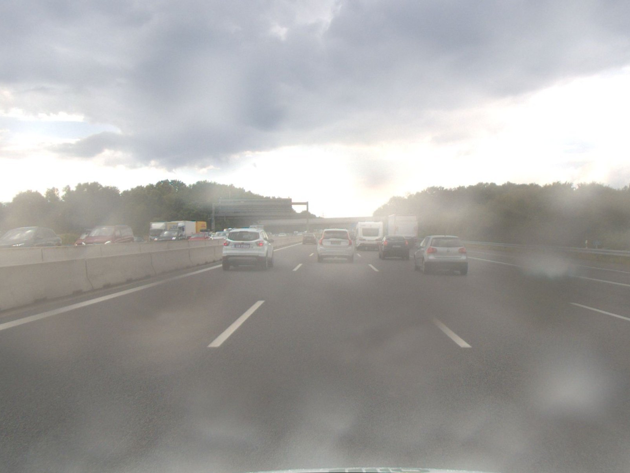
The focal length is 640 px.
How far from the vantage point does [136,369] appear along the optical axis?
285 inches

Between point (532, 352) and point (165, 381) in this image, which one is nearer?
point (165, 381)

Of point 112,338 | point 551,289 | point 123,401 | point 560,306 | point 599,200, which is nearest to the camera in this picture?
point 123,401

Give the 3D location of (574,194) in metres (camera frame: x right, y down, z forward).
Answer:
(28.58, -4.37, 68.74)

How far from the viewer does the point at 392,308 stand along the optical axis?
13.3 m

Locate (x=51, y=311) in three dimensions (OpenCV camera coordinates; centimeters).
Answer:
(-501, 136, 1238)

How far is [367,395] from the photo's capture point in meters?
6.05

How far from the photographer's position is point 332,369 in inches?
287

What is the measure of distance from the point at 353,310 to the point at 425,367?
5.30 metres

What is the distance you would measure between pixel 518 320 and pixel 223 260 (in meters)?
14.8

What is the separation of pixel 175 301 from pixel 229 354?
6.44 meters

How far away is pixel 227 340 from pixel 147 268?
545 inches

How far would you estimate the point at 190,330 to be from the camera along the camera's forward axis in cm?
1006

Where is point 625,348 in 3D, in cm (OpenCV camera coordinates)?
(425, 145, 851)

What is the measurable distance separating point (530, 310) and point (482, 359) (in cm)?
556

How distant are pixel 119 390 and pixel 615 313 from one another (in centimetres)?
1007

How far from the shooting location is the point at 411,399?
5906 millimetres

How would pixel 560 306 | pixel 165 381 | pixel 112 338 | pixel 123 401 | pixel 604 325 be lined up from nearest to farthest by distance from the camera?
1. pixel 123 401
2. pixel 165 381
3. pixel 112 338
4. pixel 604 325
5. pixel 560 306

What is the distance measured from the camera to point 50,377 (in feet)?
22.6

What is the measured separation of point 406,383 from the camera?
652cm

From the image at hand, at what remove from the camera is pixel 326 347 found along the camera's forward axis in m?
8.69

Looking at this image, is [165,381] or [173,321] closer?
[165,381]

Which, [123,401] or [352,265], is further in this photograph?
[352,265]
